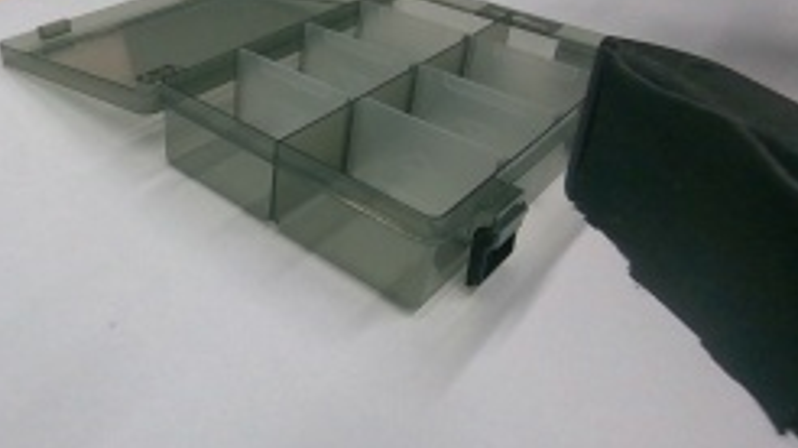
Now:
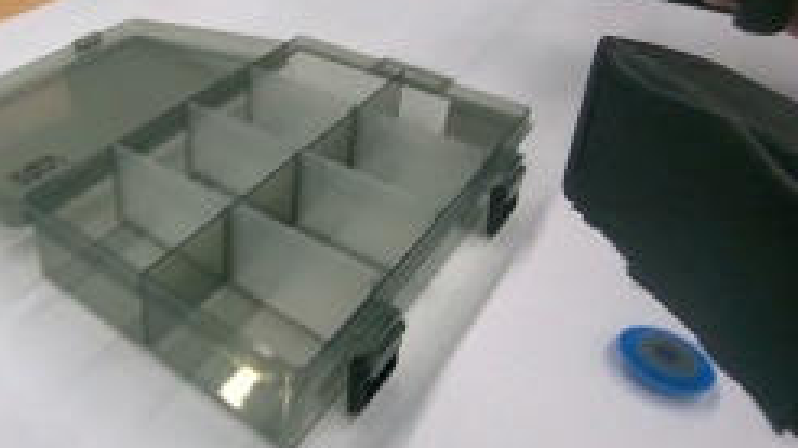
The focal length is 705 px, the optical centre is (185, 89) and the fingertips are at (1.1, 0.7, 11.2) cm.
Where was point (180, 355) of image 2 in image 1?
[306, 226]
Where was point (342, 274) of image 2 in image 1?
[467, 154]
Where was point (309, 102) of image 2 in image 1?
[422, 29]
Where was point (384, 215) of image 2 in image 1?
[502, 117]
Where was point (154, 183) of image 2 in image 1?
[278, 81]
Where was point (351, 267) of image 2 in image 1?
[477, 149]
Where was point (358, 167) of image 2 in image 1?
[473, 80]
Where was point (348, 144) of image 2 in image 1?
[459, 67]
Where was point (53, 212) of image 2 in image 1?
[194, 96]
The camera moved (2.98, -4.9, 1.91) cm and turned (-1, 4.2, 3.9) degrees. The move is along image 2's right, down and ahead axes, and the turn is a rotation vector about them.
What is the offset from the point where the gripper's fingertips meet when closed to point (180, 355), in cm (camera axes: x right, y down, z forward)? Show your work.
Same point in image 1: (306, 226)
Lens distortion: small
With the camera's turn undone = (306, 226) rotated by (1, -4.2, -3.9) degrees = (262, 205)
Shift in y = 205 − 355 = -150 px
Pixels from centre = 205 − 89 = 116 px
Depth = (focal length × move down − pixels from centre × move ahead) ÷ shift = (705 × (-4.9) − 116 × 1.91) ÷ (-150) = (-3454.5 − 221.56) ÷ (-150) = -3676.06 ÷ (-150) = 24.5 cm
Right of the camera = (x − centre x) × depth ÷ focal length = (180 − 185) × 24.5 ÷ 705 = -0.2 cm
Down from the camera = (y − centre y) × depth ÷ focal length = (355 − 89) × 24.5 ÷ 705 = 9.2 cm
Offset = (right, down, depth) − fingertips = (-0.2, 9.2, 24.5) − (1.1, 0.7, 11.2) = (-1.3, 8.5, 13.3) cm
If I closed now, would that point be between the fingertips? no
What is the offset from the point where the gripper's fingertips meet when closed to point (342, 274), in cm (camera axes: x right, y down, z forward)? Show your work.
Same point in image 1: (467, 154)
Lens distortion: small
With the camera's turn undone = (467, 154) rotated by (1, -4.2, -3.9) degrees = (412, 123)
Shift in y = 123 − 274 = -151 px
Pixels from centre = 123 − 89 = 34 px
Depth = (focal length × move down − pixels from centre × move ahead) ÷ shift = (705 × (-4.9) − 34 × 1.91) ÷ (-151) = (-3454.5 − 64.94) ÷ (-151) = -3519.44 ÷ (-151) = 23.3 cm
Right of the camera = (x − centre x) × depth ÷ focal length = (342 − 185) × 23.3 ÷ 705 = 5.2 cm
Down from the camera = (y − centre y) × depth ÷ focal length = (274 − 89) × 23.3 ÷ 705 = 6.1 cm
Offset = (right, down, depth) − fingertips = (5.2, 6.1, 23.3) − (1.1, 0.7, 11.2) = (4.1, 5.4, 12.1) cm
If I closed now, would that point be between the fingertips? no
